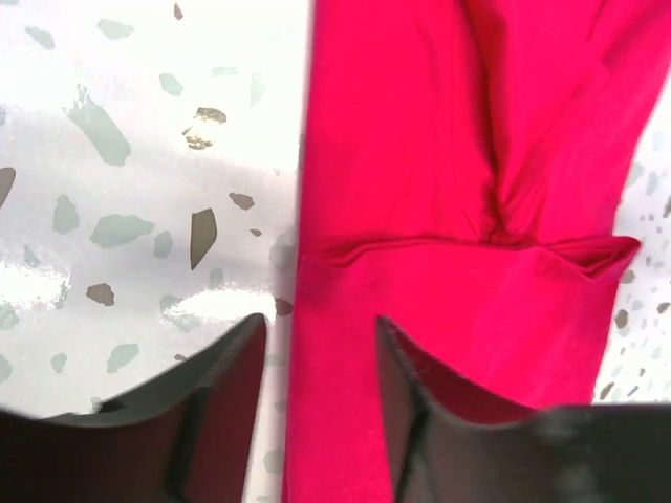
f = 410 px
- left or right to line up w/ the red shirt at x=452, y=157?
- Confirmed: right.
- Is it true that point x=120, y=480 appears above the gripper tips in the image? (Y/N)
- N.
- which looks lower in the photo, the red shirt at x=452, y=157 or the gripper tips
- The gripper tips are lower in the photo.
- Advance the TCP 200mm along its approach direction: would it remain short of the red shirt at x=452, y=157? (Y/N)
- N
